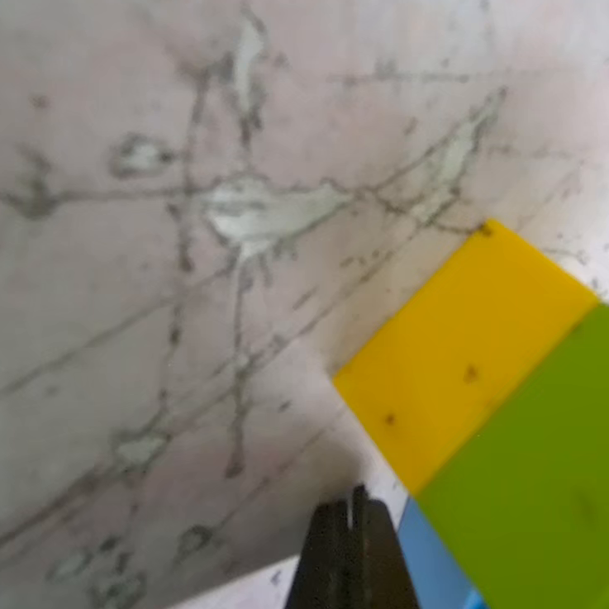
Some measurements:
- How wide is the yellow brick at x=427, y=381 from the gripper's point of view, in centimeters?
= 1.8
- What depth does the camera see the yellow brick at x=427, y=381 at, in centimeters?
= 7.1
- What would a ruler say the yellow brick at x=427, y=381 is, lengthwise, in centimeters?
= 3.1
